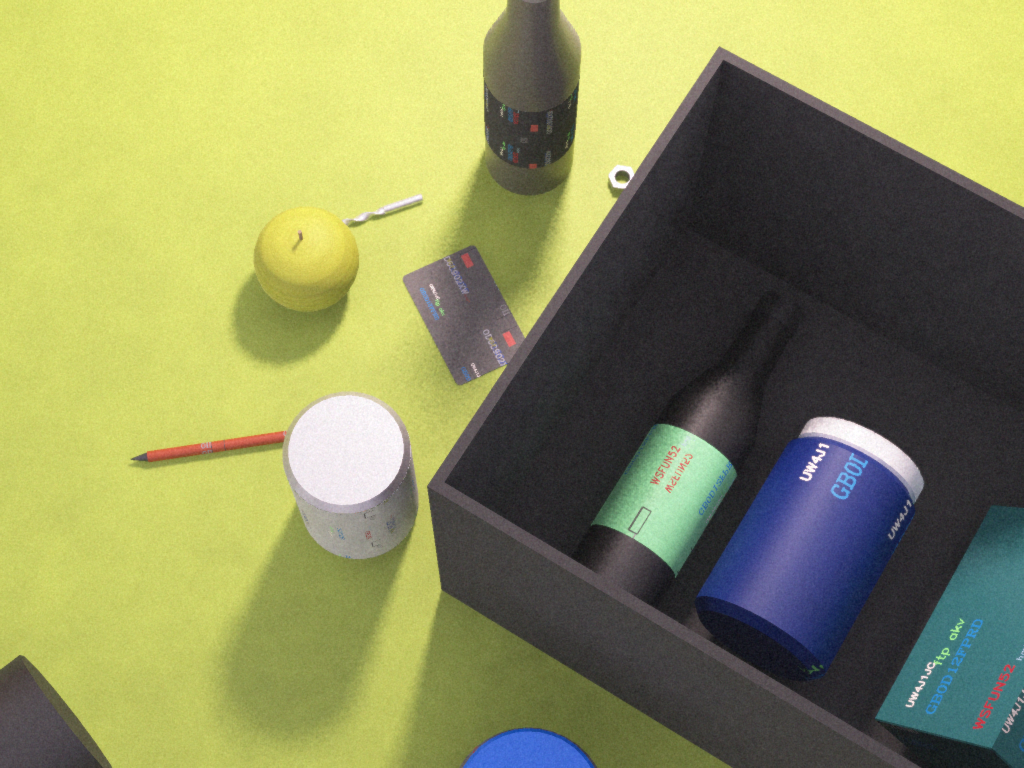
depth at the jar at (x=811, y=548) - 103.3 cm.
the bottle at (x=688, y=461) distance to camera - 107.9 cm.
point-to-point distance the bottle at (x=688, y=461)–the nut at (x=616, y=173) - 23.1 cm.
